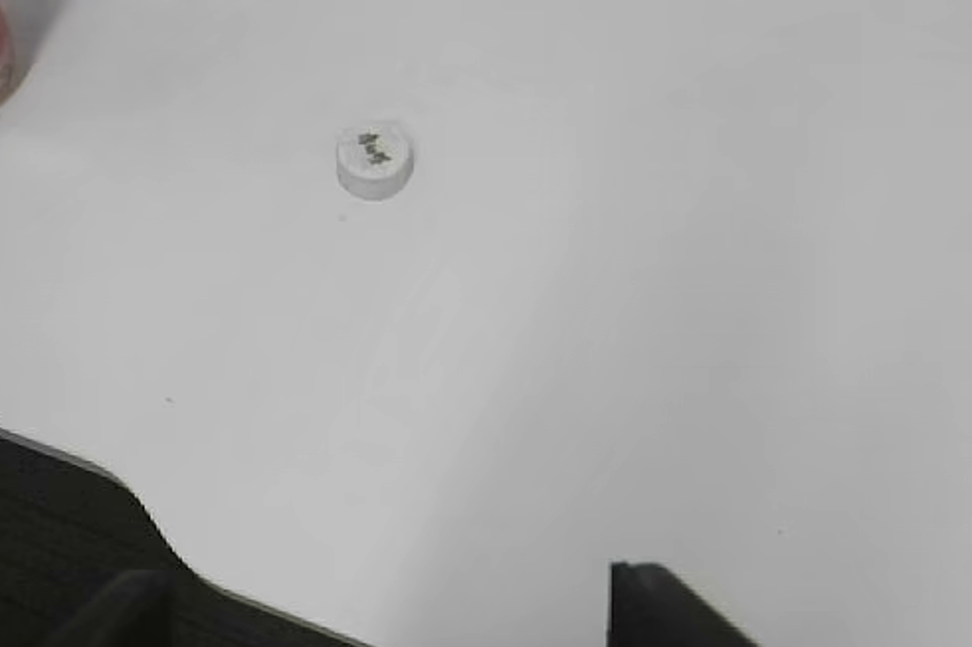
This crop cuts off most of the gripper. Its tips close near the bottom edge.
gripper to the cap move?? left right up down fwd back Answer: Left: 0.1 centimeters, up: 1.7 centimeters, forward: 28.5 centimeters.
